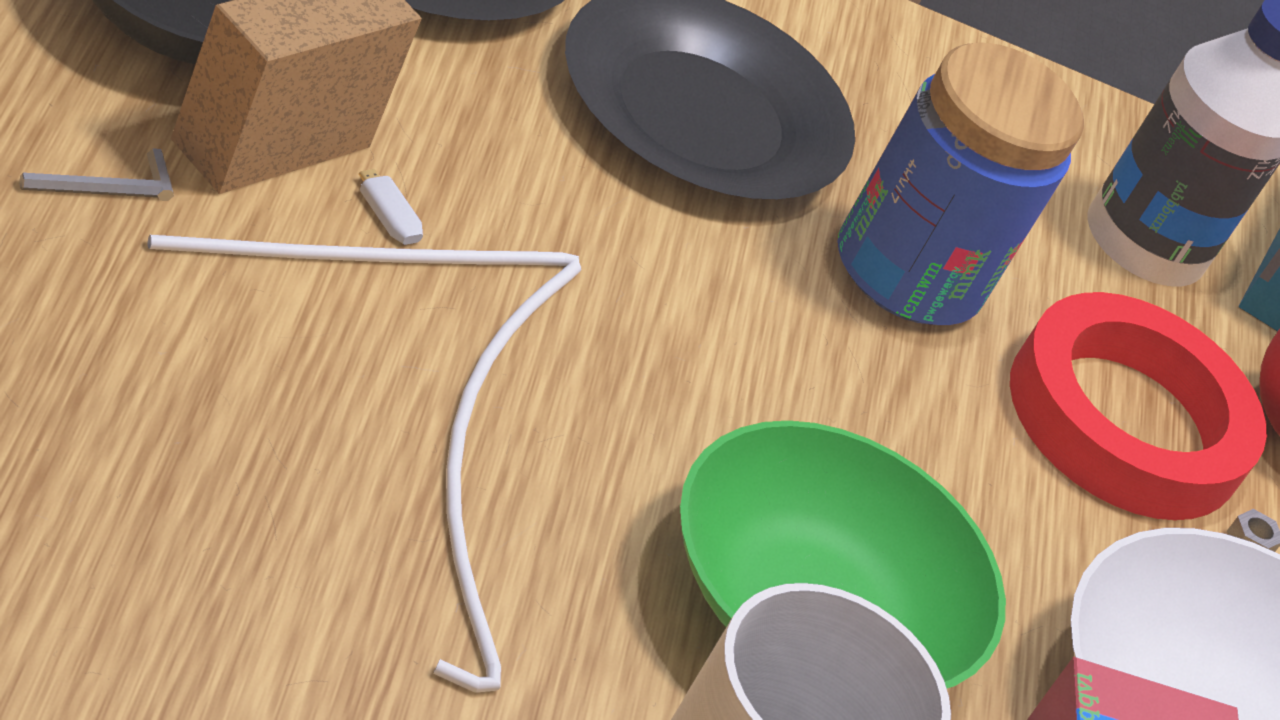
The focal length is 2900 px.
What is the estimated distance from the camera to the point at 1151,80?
285.0 cm

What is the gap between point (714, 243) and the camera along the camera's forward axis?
1253 mm

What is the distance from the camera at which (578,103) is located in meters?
1.29

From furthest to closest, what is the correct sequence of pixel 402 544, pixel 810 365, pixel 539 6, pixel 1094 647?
1. pixel 539 6
2. pixel 810 365
3. pixel 1094 647
4. pixel 402 544

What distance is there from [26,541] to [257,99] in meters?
0.21

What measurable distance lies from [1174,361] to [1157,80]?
1613mm

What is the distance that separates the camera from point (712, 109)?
4.306 ft

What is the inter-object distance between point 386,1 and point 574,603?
26.2 centimetres

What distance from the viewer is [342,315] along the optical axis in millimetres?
1139

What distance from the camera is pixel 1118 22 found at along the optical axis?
9.522 ft

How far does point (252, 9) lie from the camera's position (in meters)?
1.13

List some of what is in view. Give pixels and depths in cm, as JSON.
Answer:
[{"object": "jar", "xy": [960, 184], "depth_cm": 120.6}, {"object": "plug", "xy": [391, 207], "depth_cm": 118.1}]

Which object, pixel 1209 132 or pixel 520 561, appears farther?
pixel 1209 132

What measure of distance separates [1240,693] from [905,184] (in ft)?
0.83

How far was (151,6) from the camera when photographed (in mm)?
1221

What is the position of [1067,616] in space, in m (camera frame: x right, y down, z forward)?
(0.172, 0.103, 1.170)

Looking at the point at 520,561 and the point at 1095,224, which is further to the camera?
the point at 1095,224

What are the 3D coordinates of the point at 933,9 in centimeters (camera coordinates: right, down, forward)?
(28.3, -33.8, 279.7)
